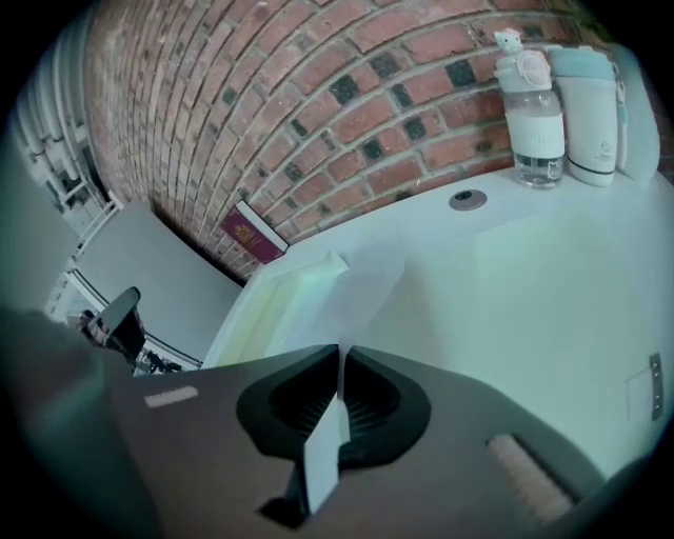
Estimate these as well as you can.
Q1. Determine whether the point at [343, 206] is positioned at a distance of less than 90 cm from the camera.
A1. yes

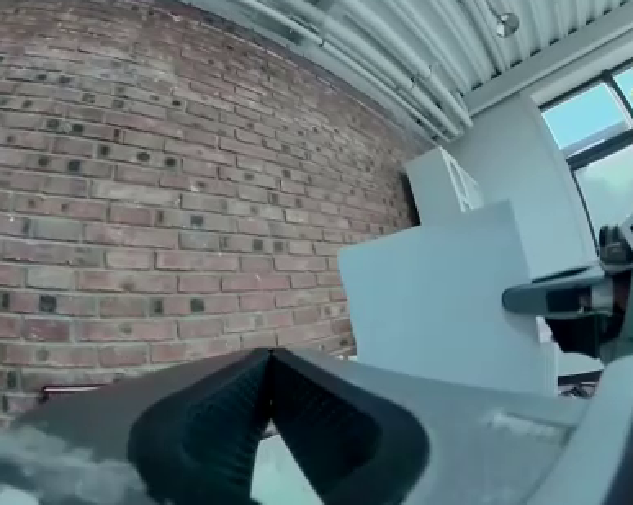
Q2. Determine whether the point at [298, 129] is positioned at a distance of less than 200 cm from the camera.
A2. yes

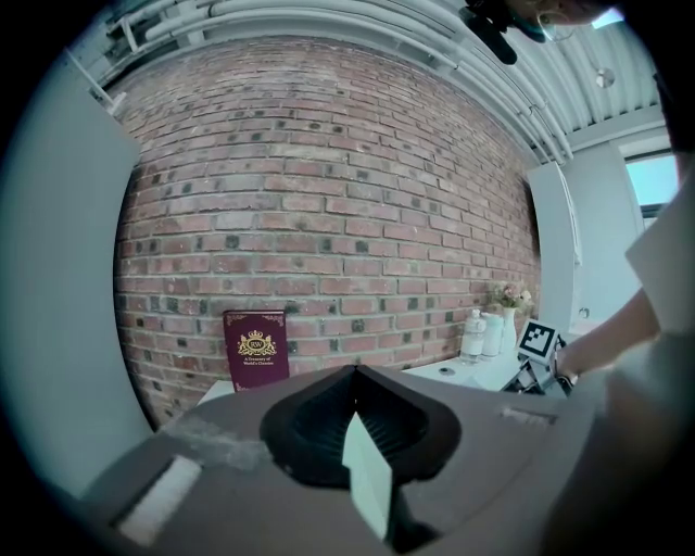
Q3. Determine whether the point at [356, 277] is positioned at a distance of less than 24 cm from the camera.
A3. no

